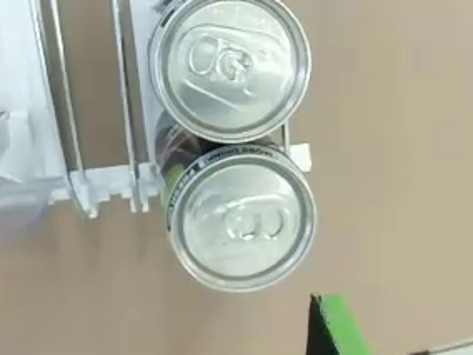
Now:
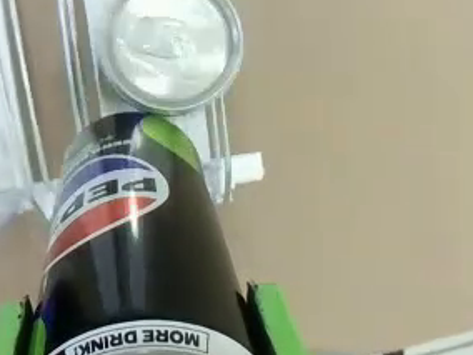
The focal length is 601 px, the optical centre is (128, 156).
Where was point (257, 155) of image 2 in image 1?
[305, 147]
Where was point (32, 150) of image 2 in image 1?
[66, 138]
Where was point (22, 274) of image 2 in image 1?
[50, 269]
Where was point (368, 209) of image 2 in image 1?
[410, 206]
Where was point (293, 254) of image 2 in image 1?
[333, 251]
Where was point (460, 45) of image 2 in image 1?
out of view
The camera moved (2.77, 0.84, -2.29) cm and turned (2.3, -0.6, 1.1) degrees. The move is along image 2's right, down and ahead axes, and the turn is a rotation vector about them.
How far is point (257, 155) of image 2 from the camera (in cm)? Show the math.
Same point in image 1: (305, 147)
Lens distortion: too large to triangulate
Estimated depth ≈ 38.7 cm
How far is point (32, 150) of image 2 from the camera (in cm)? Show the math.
Same point in image 1: (66, 138)
Lens distortion: small
Without the rotation = (66, 138) rotated by (-2.3, 0.6, -1.1) degrees = (72, 163)
Parallax in x = 72 − 32 = 40 px
Pixels from centre = 72 − 128 = -56 px
Depth = (focal length × move right − pixels from centre × move ahead) ÷ parallax = (601 × 2.77 − (-56) × (-2.29)) ÷ 40 = (1664.77 − 128.24) ÷ 40 = 1536.53 ÷ 40 = 38.4 cm
